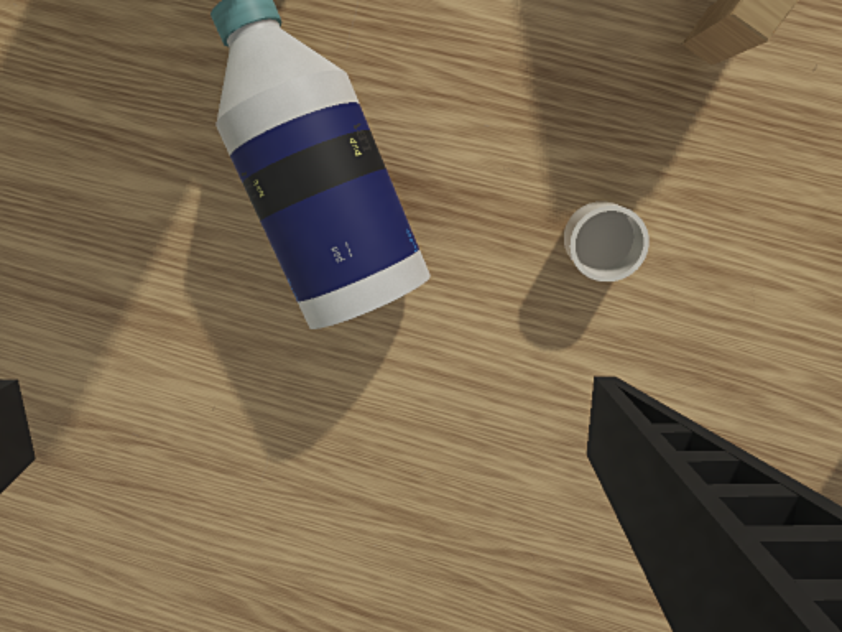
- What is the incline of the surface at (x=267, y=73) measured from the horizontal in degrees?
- 37 deg.
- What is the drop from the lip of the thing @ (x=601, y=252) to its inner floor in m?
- 0.022 m.
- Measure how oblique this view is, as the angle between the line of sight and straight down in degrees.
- 16 deg.
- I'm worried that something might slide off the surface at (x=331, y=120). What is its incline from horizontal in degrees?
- 45 deg.
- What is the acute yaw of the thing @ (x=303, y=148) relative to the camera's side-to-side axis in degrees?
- 67 deg.
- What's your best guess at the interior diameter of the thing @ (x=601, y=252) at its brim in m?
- 0.033 m.
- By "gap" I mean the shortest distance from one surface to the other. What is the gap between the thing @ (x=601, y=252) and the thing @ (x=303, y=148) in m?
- 0.072 m.
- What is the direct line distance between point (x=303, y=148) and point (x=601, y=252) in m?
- 0.163 m.
